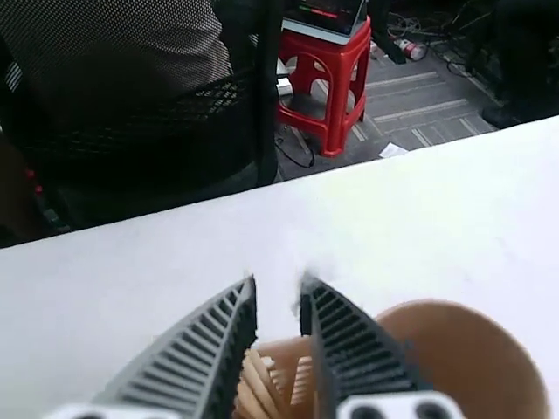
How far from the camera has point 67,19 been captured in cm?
55.5

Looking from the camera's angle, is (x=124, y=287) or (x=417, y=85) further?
(x=417, y=85)

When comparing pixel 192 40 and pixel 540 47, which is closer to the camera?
pixel 192 40

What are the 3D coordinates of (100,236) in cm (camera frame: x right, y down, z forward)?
(-18.3, 2.8, 40.6)

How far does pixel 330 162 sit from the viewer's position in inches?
51.71

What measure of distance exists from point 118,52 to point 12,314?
414mm

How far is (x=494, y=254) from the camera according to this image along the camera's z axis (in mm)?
401

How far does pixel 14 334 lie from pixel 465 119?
1.515 meters

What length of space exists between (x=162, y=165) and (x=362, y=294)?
19.02 inches

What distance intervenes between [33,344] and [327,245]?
283mm

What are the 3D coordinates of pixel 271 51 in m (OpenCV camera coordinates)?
(-0.014, -0.274, 0.687)

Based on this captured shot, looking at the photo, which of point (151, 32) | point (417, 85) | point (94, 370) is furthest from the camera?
point (417, 85)

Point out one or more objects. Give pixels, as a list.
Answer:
- paper cup [472,350]

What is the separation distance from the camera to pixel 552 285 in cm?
38.0

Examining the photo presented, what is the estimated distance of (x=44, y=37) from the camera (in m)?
0.567

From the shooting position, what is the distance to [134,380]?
0.087m

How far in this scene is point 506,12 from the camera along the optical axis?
1312 millimetres

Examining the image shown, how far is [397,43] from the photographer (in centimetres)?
169.4
